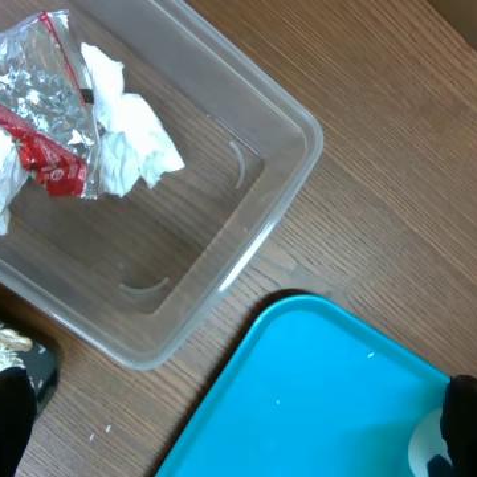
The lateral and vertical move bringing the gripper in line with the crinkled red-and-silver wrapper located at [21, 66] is 139 mm to the left and 51 mm up.
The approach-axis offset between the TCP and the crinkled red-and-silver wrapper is 220 mm.
